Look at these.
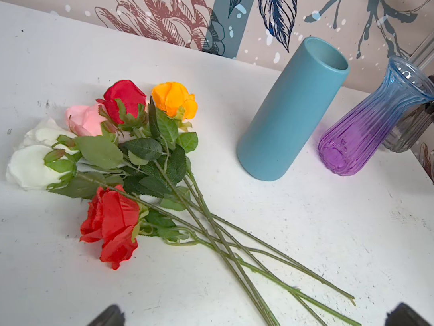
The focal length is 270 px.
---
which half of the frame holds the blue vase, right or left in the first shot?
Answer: right
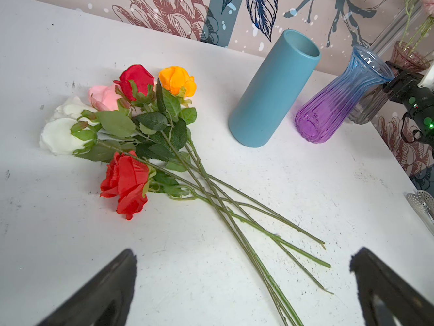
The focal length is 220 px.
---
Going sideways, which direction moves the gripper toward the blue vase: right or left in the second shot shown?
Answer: right
